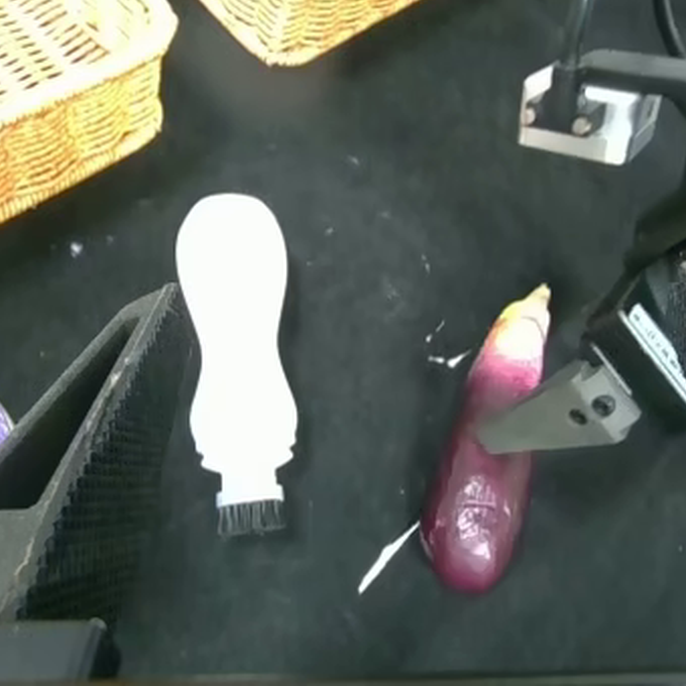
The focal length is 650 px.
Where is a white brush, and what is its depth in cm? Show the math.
Location: (233, 259)
Edges: (226, 194), (254, 531)
Size in pixels = √((254 − 226)² + (531 − 194)²) = 338 px
True size ≈ 14.9 cm
Distance = focal length × true size ÷ size in pixels = 650 × 14.9 ÷ 338 = 28.7 cm
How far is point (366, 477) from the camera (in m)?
0.292
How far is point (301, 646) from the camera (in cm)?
25.4
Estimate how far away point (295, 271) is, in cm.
32.3
